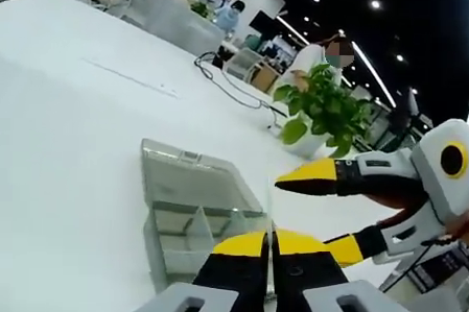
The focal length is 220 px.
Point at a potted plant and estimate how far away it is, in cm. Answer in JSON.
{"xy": [327, 113], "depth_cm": 68.5}
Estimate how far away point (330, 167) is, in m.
0.17
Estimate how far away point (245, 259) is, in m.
0.08
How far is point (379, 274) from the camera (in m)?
0.39
